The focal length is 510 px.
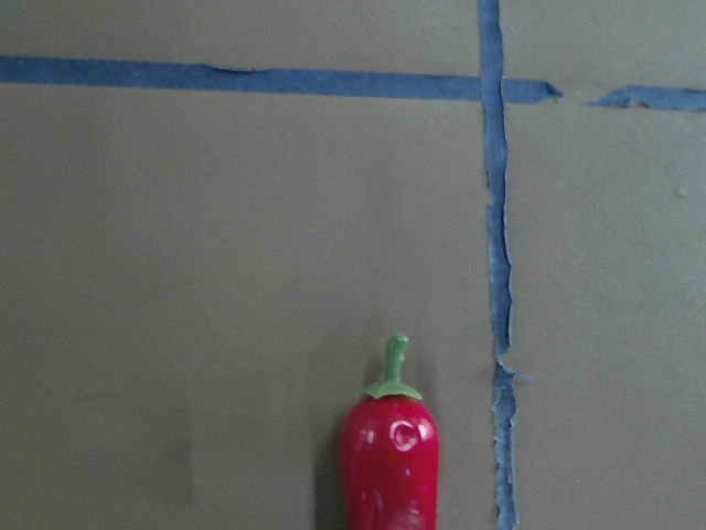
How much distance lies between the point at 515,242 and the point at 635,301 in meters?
0.055

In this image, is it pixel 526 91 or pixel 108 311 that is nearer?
pixel 108 311

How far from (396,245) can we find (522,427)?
0.082 metres

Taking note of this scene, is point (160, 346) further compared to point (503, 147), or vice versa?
point (503, 147)

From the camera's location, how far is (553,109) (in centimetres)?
20.7

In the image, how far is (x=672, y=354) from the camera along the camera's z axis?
204 millimetres

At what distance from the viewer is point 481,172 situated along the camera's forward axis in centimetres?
20.0

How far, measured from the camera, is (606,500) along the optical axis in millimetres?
194

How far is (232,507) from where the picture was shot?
0.175 meters

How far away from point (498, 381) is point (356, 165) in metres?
0.096

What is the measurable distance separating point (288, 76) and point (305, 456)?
13.9 cm

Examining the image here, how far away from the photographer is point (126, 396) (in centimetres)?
17.4

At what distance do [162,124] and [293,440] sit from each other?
0.400 ft

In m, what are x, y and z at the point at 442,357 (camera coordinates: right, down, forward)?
(0.033, 0.033, 0.189)

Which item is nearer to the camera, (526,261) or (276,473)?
(276,473)

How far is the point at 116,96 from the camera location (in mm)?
184

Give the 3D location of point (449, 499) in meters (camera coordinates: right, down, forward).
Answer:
(0.035, 0.083, 0.185)

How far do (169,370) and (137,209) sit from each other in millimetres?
58

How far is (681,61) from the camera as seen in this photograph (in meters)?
0.218

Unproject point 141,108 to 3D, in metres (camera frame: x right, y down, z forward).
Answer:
(-0.076, -0.057, 0.184)

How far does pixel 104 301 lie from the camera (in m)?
0.177
